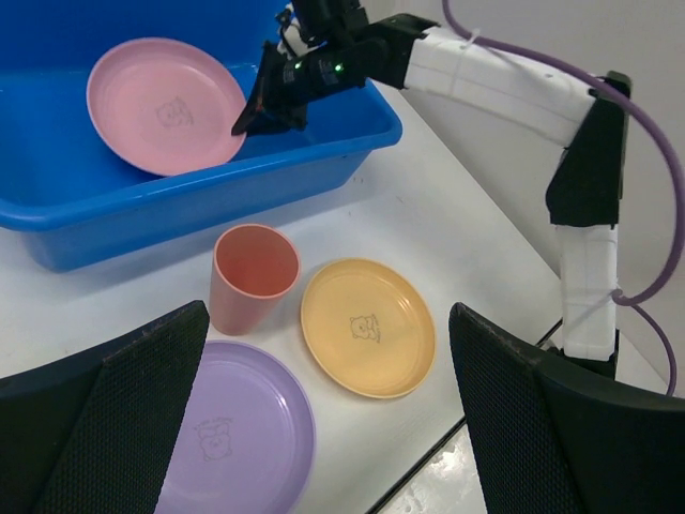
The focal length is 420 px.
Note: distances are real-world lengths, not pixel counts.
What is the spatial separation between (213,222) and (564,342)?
0.47m

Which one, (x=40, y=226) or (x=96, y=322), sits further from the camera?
(x=96, y=322)

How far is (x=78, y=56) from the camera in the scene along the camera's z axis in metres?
0.58

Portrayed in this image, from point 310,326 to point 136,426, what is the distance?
44.8 centimetres

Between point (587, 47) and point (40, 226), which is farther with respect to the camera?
point (587, 47)

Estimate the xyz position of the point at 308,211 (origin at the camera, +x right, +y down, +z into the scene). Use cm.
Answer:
(-5.2, -7.6, 64.8)

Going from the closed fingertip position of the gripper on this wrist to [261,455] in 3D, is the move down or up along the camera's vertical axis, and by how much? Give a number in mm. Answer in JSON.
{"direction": "down", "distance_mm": 188}

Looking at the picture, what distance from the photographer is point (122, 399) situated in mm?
92

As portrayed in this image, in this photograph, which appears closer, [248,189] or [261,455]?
[261,455]

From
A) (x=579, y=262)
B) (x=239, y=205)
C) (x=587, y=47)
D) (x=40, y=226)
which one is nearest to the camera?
(x=40, y=226)

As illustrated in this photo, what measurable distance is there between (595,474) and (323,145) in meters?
0.49

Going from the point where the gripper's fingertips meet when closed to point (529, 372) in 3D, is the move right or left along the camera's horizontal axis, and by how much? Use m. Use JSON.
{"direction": "right", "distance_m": 0.044}

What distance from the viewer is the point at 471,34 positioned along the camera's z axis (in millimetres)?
413

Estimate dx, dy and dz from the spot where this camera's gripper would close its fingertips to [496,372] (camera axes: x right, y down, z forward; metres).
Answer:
(0.043, 0.010, -0.048)

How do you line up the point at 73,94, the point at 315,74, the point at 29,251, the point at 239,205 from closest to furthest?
the point at 29,251 < the point at 315,74 < the point at 239,205 < the point at 73,94

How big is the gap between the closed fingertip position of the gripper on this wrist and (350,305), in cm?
43.7

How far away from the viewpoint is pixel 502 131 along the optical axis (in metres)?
0.83

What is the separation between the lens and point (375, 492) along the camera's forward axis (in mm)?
468

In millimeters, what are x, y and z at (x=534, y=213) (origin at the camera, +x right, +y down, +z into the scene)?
(385, -95, 839)

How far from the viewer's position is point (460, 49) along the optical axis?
0.40 meters

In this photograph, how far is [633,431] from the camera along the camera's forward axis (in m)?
0.05

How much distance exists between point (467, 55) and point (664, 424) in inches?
16.50

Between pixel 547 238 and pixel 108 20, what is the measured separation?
2.724 ft

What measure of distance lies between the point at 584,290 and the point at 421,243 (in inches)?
11.43

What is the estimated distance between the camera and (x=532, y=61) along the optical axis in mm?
388

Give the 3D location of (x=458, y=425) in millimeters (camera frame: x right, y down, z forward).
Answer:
(156, 221, 561)

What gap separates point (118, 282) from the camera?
474 mm
